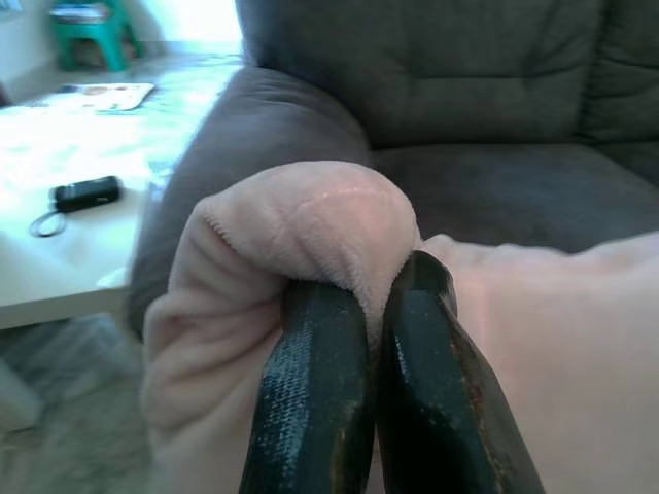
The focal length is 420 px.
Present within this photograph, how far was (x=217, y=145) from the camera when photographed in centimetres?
49.6

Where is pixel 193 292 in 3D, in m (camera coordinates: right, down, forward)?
(-0.035, 0.012, 0.104)

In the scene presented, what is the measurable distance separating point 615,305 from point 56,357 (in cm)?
115.3

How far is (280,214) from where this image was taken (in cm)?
7.9

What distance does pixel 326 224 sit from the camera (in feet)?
0.242

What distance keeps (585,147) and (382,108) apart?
42.9 centimetres

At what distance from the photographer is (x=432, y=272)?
81 millimetres

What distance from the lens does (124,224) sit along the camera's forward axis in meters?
0.766

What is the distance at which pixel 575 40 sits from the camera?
31.37 inches

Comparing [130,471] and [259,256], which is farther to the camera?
[130,471]

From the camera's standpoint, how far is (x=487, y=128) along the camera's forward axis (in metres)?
0.820

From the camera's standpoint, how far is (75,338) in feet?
3.328

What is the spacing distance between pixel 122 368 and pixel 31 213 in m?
0.385

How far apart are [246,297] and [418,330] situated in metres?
0.047

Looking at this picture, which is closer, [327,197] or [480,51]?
[327,197]

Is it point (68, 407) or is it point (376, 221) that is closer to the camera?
point (376, 221)

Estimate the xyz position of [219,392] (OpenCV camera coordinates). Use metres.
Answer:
(-0.030, 0.040, 0.110)

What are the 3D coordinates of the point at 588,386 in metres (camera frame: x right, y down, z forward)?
(0.064, 0.036, 0.103)

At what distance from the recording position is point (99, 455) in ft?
2.619

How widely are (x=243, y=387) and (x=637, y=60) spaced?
1.018 m

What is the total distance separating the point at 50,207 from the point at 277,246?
2.984 ft
